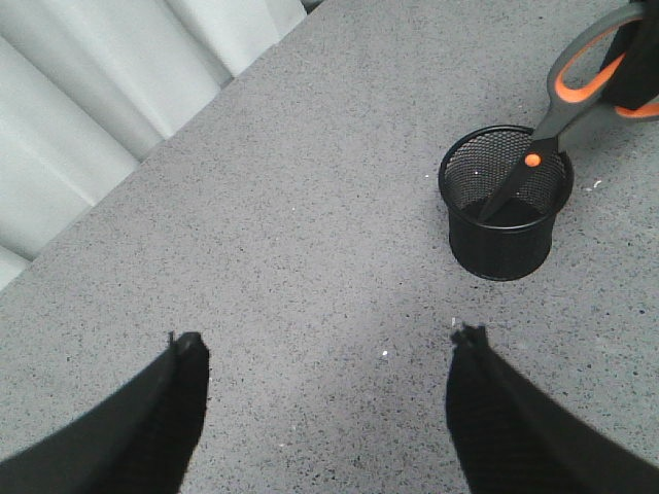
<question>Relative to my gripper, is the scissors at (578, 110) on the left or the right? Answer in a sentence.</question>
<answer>With respect to the fingers, the scissors at (578, 110) is located on the right.</answer>
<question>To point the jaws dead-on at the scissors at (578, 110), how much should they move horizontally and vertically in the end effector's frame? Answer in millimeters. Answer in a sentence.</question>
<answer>In the tool frame, pointing the fingers straight at the scissors at (578, 110) calls for a shift of 154 millimeters to the right and 29 millimeters up.</answer>
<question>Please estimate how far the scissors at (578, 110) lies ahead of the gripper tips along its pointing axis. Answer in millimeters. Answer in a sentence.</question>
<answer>Along the tool axis, the scissors at (578, 110) sits beyond the tool tip by 217 millimeters.</answer>
